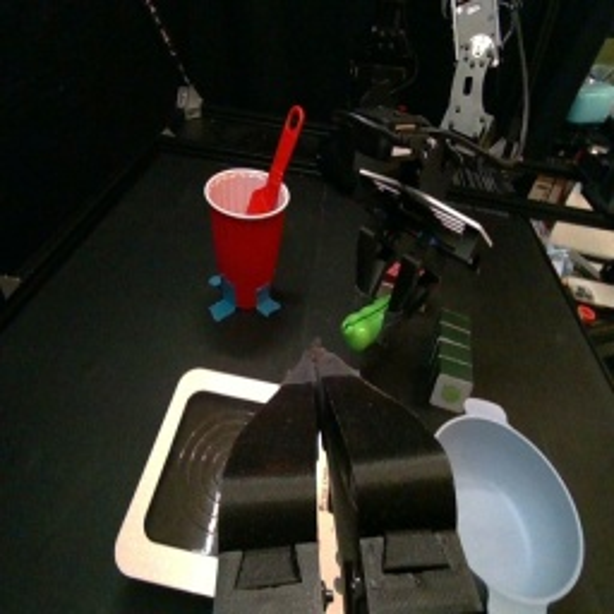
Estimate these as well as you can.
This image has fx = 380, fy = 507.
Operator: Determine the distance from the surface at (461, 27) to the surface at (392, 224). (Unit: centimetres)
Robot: about 23.6 cm
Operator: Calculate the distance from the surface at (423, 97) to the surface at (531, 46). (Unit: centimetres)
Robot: about 24.8 cm
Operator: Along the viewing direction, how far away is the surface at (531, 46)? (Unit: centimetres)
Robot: about 86.8 cm
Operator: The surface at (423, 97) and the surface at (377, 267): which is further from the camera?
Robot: the surface at (423, 97)
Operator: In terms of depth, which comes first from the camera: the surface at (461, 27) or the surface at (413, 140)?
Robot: the surface at (413, 140)
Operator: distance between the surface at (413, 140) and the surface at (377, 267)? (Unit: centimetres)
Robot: about 9.9 cm
